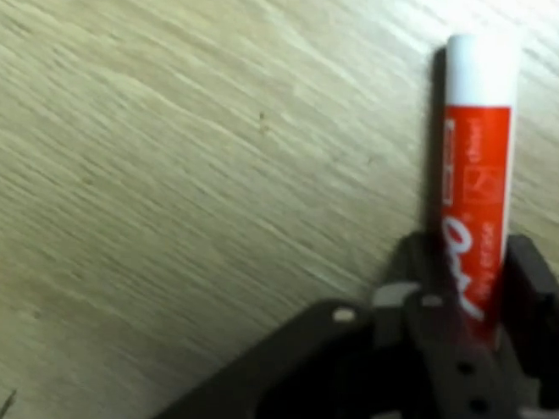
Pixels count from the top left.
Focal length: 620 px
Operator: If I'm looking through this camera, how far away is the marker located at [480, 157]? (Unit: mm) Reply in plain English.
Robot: From the viewpoint of this photo, the marker located at [480, 157] is 147 millimetres away.
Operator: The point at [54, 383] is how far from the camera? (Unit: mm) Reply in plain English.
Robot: The distance between the lens and the point at [54, 383] is 204 millimetres.
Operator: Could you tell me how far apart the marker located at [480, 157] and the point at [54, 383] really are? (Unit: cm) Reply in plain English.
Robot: The point at [54, 383] lies at a distance from the marker located at [480, 157] of about 14.8 centimetres.
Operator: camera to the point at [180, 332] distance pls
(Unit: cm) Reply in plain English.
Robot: Looking through the camera, the point at [180, 332] is about 19.5 centimetres away.
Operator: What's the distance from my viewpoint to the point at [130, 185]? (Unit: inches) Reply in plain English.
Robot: Relative to the camera, the point at [130, 185] sits at a depth of 7.4 inches.
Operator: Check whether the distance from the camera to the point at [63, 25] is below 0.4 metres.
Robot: Yes
